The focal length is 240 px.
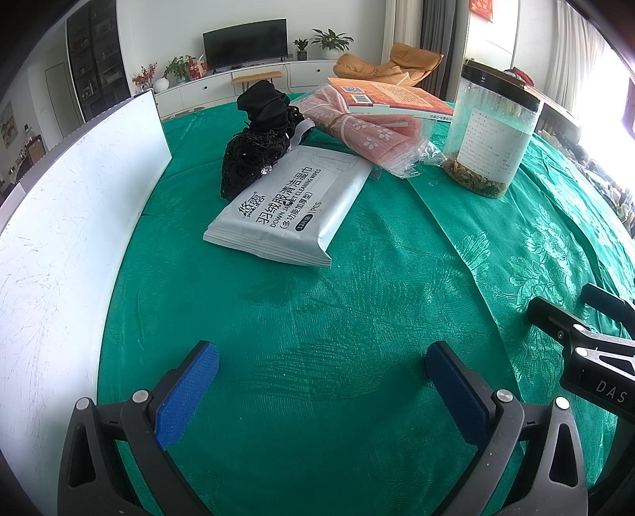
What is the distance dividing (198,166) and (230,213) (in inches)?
4.54

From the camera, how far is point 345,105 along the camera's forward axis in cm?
20.6

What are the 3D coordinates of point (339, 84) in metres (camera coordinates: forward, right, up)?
(0.330, 0.034, 0.328)

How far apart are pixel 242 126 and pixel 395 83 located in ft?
5.660

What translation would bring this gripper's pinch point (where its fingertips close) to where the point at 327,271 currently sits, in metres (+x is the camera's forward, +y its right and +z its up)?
(0.009, 0.005, 0.036)

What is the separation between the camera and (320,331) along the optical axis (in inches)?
4.68

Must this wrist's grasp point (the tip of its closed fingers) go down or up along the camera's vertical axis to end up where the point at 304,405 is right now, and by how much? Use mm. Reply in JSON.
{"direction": "down", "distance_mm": 23}

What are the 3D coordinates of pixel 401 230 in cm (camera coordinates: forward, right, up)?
(16.0, 5.6, 3.0)

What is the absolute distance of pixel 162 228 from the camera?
0.527 feet

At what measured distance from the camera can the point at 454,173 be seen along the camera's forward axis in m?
0.200

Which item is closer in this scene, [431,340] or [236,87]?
[431,340]

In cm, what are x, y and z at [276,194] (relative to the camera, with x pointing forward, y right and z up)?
(15.4, -2.8, 5.3)

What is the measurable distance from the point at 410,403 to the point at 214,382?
9.3 cm

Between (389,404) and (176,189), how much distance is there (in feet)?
0.767

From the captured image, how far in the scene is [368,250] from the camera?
14.9 cm

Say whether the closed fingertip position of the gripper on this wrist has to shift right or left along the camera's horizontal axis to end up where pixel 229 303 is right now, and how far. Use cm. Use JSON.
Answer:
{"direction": "left", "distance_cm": 4.9}

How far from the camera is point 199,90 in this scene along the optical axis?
1804 mm

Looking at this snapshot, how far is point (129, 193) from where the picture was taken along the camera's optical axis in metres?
0.152

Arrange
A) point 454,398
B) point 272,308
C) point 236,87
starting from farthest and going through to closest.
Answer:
1. point 236,87
2. point 272,308
3. point 454,398

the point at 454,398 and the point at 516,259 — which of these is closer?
the point at 454,398

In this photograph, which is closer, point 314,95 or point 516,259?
point 516,259

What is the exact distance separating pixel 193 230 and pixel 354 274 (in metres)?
0.117

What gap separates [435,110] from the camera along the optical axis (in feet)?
0.975

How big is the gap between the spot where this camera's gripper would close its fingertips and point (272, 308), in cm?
3.0

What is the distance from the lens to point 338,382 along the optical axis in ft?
0.341

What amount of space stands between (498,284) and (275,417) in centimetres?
15.7

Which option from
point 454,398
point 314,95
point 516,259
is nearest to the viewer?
point 454,398
